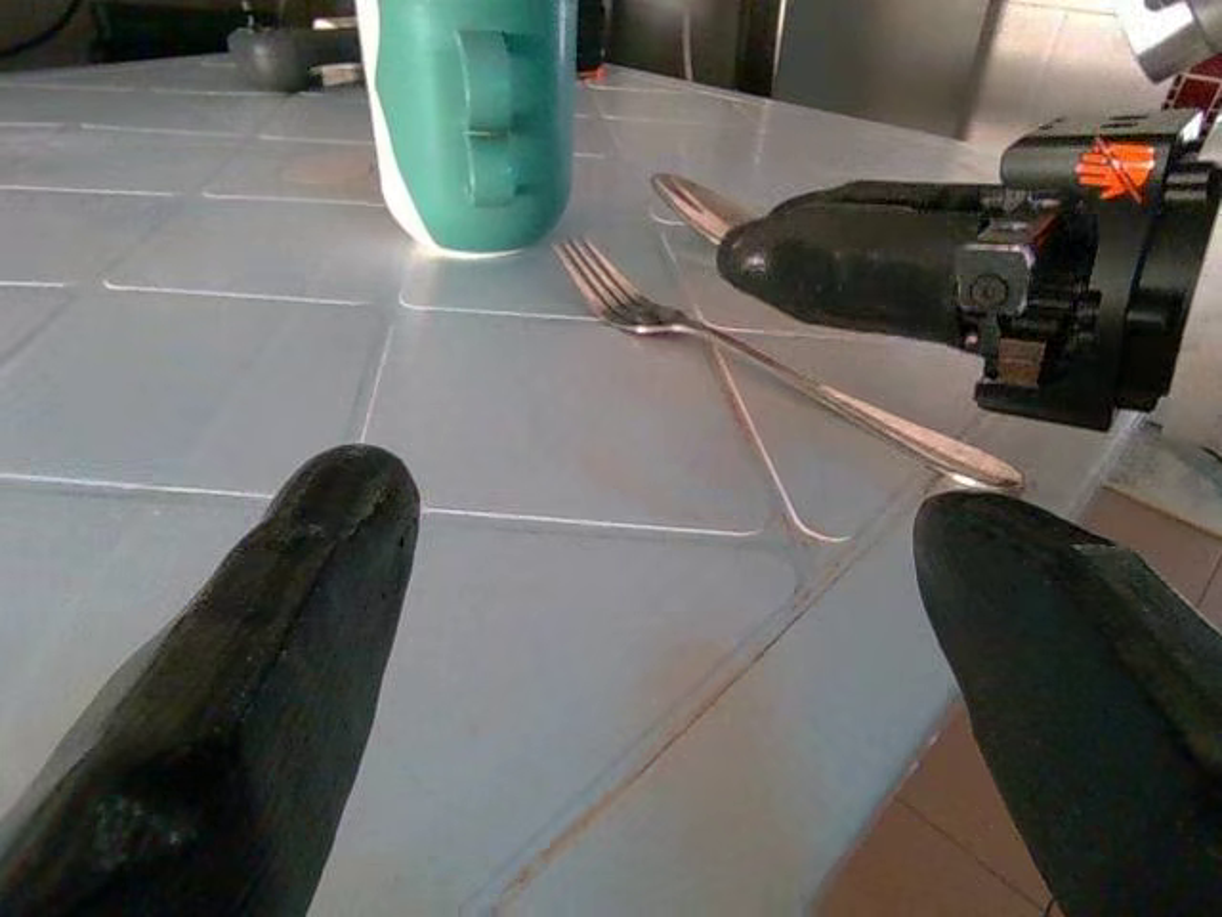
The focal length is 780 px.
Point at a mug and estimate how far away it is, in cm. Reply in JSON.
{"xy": [468, 77], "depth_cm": 25.5}
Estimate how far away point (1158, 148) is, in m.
0.147
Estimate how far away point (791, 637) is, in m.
0.162
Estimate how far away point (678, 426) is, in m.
0.222
